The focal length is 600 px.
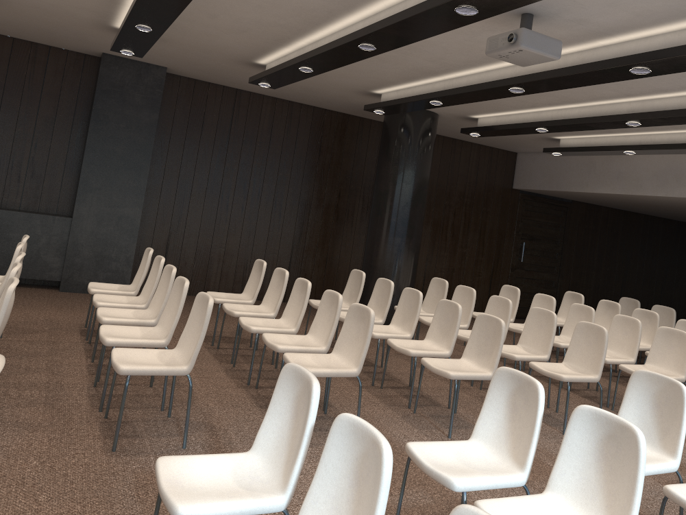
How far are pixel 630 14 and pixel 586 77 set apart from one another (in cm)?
86

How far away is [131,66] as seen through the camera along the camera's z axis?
7.79 metres

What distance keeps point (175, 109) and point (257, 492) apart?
23.1ft

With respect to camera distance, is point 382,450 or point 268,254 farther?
point 268,254

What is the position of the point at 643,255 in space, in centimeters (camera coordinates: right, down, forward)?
(655, -6, 1325)

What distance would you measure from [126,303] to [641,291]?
453 inches

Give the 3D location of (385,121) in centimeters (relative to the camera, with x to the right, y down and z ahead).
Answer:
(62, -196, 854)

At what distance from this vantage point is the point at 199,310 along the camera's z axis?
4.18m

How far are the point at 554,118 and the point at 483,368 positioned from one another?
11.5 feet

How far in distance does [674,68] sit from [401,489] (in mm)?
3326

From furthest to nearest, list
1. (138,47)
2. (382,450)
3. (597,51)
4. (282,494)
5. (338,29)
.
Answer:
(138,47), (338,29), (597,51), (282,494), (382,450)

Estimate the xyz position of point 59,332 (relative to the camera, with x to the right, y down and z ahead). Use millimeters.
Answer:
(-2740, 716, 5989)

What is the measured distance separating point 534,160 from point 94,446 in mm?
9240

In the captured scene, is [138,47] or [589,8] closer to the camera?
[589,8]

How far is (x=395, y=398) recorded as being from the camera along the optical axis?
561cm

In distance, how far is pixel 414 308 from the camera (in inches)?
244

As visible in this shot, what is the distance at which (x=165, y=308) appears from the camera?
188 inches

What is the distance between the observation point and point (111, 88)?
7.72 metres

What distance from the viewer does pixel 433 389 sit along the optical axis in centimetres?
609

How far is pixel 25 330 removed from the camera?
5877 millimetres

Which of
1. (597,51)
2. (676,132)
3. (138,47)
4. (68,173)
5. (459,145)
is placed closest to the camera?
(597,51)

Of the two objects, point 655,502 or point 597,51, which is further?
point 597,51

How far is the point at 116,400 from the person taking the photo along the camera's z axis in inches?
178
